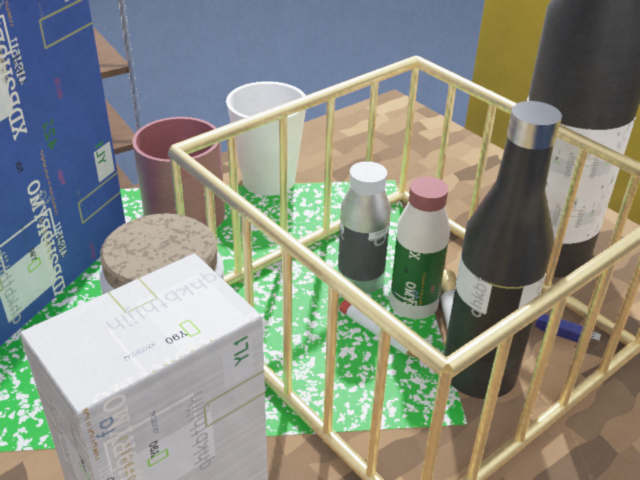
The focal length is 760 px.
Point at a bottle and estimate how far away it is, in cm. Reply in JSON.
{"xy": [364, 227], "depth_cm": 63.2}
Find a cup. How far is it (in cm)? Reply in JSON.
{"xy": [265, 138], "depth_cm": 74.1}
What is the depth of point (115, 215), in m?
0.712
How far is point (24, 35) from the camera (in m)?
0.546
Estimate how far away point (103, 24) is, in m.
2.881
